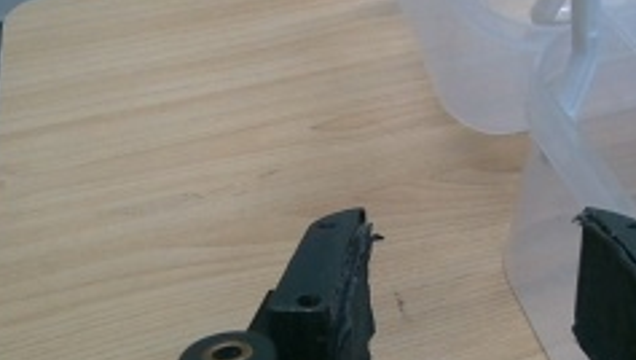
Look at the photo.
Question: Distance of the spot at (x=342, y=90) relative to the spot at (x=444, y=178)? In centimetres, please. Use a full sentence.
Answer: Measured point to point, the spot at (x=444, y=178) and the spot at (x=342, y=90) are 8.8 cm apart.

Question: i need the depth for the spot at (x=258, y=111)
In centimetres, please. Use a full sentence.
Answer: The spot at (x=258, y=111) lies at roughly 33.7 cm from the camera.

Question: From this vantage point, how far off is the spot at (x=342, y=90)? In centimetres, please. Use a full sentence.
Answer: The spot at (x=342, y=90) appears at a camera distance of 34.4 cm.

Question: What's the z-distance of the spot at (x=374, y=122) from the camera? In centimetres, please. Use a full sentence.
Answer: The estimated depth of the spot at (x=374, y=122) from the camera is 32.3 cm.

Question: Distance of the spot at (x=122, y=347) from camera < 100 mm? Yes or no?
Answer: No

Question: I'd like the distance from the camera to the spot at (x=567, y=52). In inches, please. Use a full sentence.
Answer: The spot at (x=567, y=52) lies at roughly 7.3 in from the camera.

